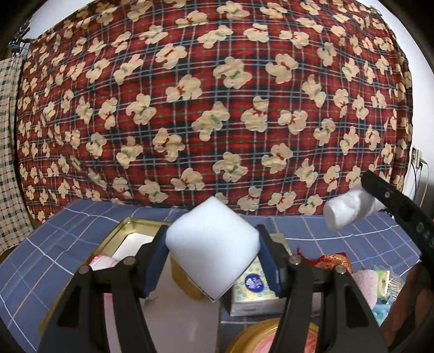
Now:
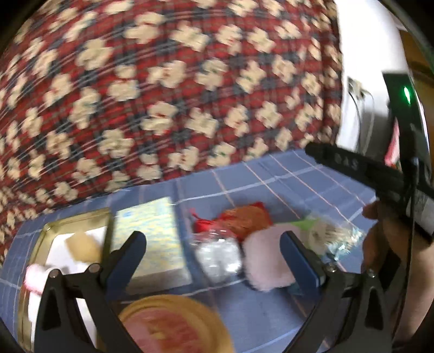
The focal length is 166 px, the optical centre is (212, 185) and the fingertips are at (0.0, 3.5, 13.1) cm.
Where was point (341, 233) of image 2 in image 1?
[395, 284]
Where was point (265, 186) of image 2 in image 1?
[343, 240]
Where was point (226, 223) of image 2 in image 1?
[325, 264]
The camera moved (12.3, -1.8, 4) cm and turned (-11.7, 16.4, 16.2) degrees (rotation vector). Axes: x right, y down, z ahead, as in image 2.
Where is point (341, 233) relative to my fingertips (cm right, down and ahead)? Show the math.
Match in image 1: (395, 284)
Lens distortion: too large to triangulate
Depth by eye ≈ 17.7 cm
Right of the camera ≈ 18.5 cm
Down from the camera ≈ 6.8 cm
From the fingertips = (right, down, depth) - fingertips = (18.5, 6.8, 17.7) - (0.0, 3.5, 13.1) = (18.5, 3.3, 4.6) cm
Between the fingers? no
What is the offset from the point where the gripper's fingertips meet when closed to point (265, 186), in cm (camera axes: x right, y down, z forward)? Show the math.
Match in image 1: (343, 240)
Lens distortion: too large to triangulate
Depth by eye ≈ 34.6 cm
Right of the camera ≈ 11.6 cm
Down from the camera ≈ 0.1 cm
From the fingertips = (right, down, depth) - fingertips = (11.6, 0.1, 34.6) - (0.0, 3.5, 13.1) = (11.6, -3.4, 21.5) cm
Between the fingers? no
